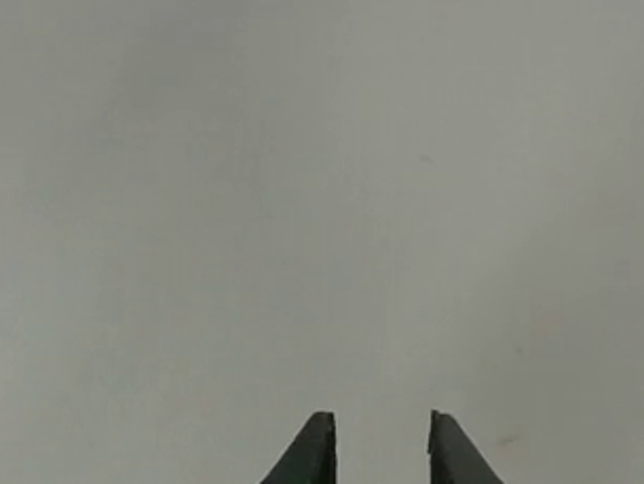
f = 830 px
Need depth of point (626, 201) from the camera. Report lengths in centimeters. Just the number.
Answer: 32.9
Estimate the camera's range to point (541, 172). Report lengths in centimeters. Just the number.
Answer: 32.2
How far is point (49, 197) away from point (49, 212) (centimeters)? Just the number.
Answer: 0.5
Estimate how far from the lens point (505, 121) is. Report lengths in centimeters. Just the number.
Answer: 32.0
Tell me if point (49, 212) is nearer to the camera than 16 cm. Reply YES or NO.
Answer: NO
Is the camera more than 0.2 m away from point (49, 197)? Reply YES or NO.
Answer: YES
